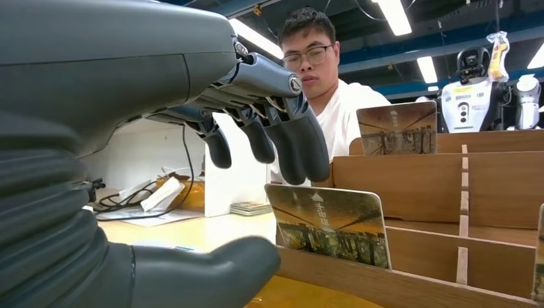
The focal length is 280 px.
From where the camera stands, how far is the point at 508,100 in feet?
4.915
